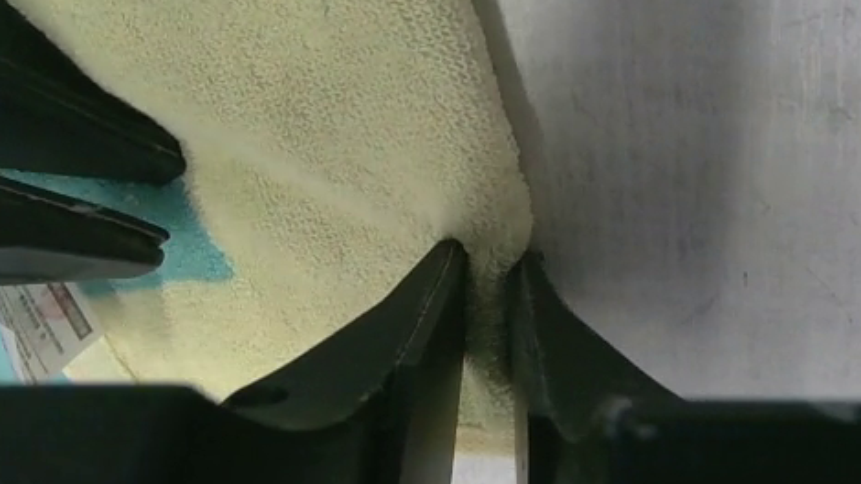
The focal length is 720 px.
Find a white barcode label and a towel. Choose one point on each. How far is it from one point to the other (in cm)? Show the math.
White barcode label: pixel (48, 327), depth ≈ 19.7 cm
Towel: pixel (272, 2), depth ≈ 13.7 cm
Difference across the image ≈ 11.1 cm
Depth difference = 19.7 - 13.7 = 6.0 cm
Straight-line distance = √(difference across the image² + depth difference²) = √(11.1² + 6.0²) = 12.6 cm
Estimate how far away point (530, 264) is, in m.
0.129
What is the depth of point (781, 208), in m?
0.126
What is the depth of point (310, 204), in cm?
15.8
